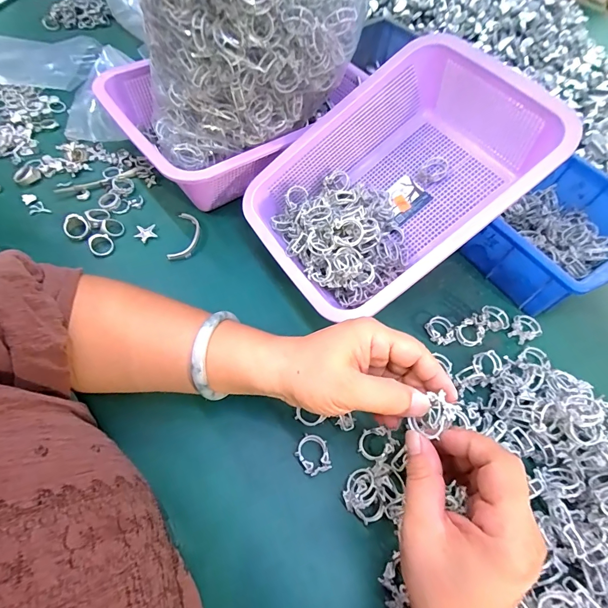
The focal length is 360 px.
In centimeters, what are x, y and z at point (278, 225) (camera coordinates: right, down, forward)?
(-2.6, -8.0, 36.1)

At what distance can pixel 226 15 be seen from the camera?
272mm

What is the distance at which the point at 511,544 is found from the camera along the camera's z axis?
167 mm

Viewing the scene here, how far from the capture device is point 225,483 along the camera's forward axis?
0.281 m

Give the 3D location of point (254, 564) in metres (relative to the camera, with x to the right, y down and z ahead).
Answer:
(-0.036, 0.189, 0.258)

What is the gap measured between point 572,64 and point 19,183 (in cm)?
88.0

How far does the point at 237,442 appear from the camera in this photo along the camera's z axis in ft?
0.980

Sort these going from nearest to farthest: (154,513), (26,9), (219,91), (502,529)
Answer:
(502,529), (154,513), (219,91), (26,9)

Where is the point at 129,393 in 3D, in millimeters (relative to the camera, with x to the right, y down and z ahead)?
(-147, 76, 299)

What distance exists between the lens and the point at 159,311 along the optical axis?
268 millimetres

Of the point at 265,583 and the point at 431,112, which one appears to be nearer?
the point at 265,583

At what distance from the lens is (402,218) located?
385 millimetres

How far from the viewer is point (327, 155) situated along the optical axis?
1.273 feet

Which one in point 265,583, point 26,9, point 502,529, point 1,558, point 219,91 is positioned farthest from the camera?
point 26,9

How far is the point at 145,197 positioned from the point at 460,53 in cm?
36.7

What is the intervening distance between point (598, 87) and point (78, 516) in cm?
88.4

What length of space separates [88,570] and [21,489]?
49mm

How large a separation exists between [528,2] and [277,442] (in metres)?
0.795

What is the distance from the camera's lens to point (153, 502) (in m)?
0.225

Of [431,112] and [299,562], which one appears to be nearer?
[299,562]

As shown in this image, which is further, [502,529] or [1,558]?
[502,529]

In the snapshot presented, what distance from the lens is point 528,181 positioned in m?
0.285

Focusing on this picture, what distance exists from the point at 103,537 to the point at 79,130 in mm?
465
